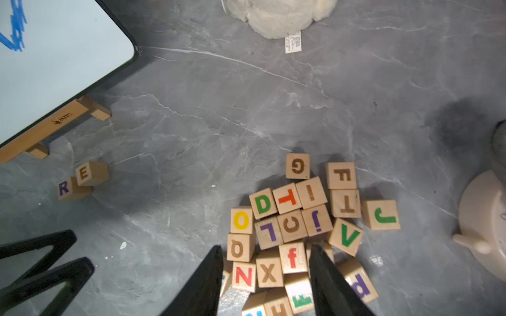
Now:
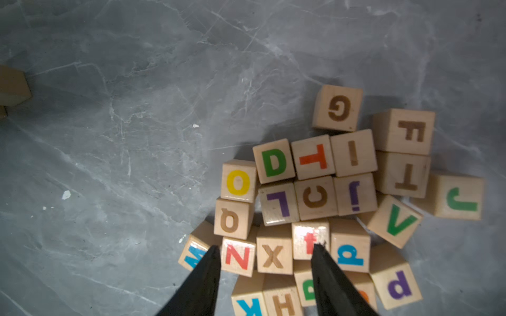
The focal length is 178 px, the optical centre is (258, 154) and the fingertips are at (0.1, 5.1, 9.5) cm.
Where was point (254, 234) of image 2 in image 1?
[254, 257]
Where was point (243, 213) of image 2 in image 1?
[246, 241]
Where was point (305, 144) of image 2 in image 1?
[281, 190]
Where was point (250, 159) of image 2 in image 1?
[249, 204]
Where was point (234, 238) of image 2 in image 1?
[241, 262]
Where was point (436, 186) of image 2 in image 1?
[366, 209]
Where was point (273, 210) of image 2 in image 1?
[265, 237]
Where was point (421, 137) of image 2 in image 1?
[349, 178]
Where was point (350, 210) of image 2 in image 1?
[315, 231]
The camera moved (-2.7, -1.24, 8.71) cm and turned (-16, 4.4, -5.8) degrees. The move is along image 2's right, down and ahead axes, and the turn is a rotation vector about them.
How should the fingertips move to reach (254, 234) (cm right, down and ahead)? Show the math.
Match in image 1: (254, 257)
Lens distortion: small
Without the rotation = (254, 257) rotated by (16, -4.4, 5.8) degrees = (234, 198)
Parallax in y = 198 - 234 = -36 px
Pixels from centre = 198 - 154 = 44 px
Depth = (focal length · move down - pixels from centre · move ahead) / parallax = (178 · (-1.24) - 44 · 8.71) / (-36) = (-220.72 - 383.24) / (-36) = -603.96 / (-36) = 16.8 cm
Right of the camera ≈ -0.4 cm
Down from the camera ≈ 7.0 cm
From the fingertips = (right, down, depth) - fingertips = (-0.4, 7.0, 16.8) - (0.1, 5.1, 9.5) = (-0.5, 1.9, 7.3) cm
Between the fingers? no
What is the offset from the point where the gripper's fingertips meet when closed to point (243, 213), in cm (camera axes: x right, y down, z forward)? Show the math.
Match in image 1: (246, 241)
Lens distortion: small, but non-square pixels can throw off triangulation
Depth ≈ 14.8 cm
Right of the camera ≈ -1.2 cm
Down from the camera ≈ 4.5 cm
From the fingertips = (right, down, depth) - fingertips = (-1.2, 4.5, 14.8) - (0.1, 5.1, 9.5) = (-1.3, -0.6, 5.3) cm
Between the fingers? no
